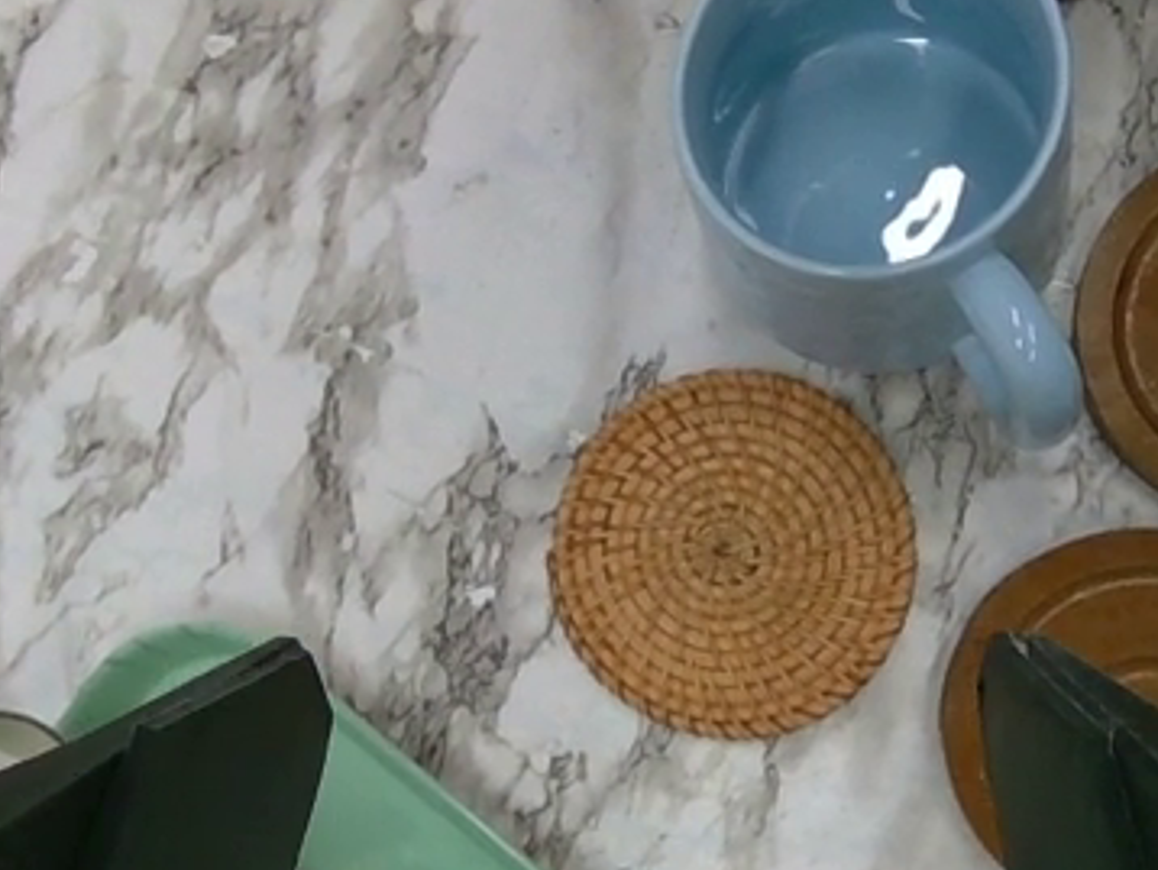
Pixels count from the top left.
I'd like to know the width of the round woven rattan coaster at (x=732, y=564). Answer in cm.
The breadth of the round woven rattan coaster at (x=732, y=564) is about 10.6 cm.

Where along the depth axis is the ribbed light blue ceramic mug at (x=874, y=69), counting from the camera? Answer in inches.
In this image, the depth of the ribbed light blue ceramic mug at (x=874, y=69) is roughly 13.7 in.

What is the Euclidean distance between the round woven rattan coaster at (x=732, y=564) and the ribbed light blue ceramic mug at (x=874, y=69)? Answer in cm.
The distance from the round woven rattan coaster at (x=732, y=564) to the ribbed light blue ceramic mug at (x=874, y=69) is 14.4 cm.

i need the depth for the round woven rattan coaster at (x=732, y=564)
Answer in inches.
The round woven rattan coaster at (x=732, y=564) appears at a camera distance of 14.5 in.

